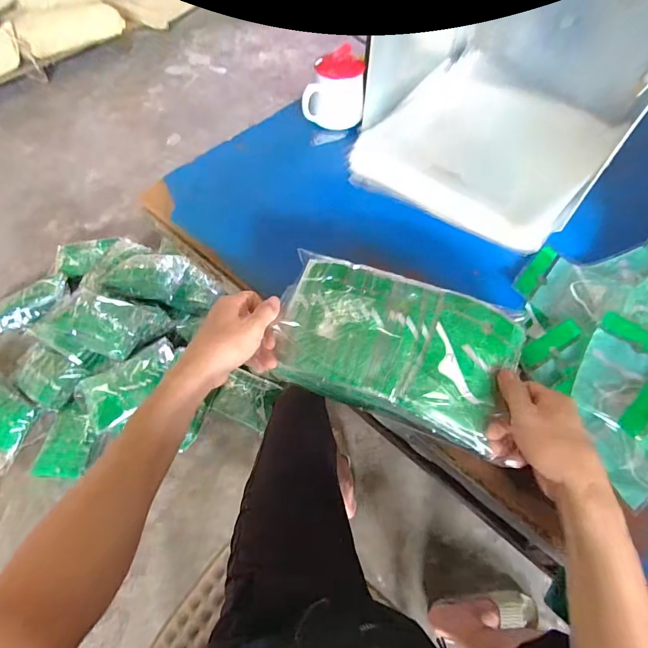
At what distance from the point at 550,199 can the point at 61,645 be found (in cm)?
76.3

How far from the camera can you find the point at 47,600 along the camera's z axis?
11.47 inches

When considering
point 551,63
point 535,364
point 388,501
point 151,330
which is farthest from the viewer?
point 151,330

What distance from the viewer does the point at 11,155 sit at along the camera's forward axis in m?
1.64

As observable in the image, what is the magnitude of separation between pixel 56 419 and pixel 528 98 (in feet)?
4.62

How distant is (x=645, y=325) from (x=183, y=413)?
553 mm

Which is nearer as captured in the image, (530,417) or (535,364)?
(530,417)

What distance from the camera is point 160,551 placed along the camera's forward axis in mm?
1057

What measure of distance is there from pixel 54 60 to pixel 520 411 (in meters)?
2.60

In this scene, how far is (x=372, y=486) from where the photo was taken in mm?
1097

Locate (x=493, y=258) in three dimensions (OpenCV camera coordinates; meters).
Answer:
(0.234, -0.091, 0.545)

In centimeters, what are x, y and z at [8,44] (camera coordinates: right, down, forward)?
(-144.5, -127.8, 179.9)

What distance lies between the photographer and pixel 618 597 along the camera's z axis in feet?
0.92

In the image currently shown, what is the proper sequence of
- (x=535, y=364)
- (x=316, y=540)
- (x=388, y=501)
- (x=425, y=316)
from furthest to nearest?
(x=388, y=501) > (x=316, y=540) > (x=535, y=364) > (x=425, y=316)

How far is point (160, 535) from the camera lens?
1.07 m

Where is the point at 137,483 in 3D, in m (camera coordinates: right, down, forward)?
(-0.162, 0.139, 0.342)

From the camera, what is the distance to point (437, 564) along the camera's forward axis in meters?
1.01

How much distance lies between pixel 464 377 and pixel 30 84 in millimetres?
2498

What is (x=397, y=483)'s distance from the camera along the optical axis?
42.43 inches

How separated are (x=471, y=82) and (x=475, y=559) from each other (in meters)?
1.10

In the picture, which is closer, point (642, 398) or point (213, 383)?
point (213, 383)

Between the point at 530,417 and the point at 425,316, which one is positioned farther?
the point at 425,316

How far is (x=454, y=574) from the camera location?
996 millimetres
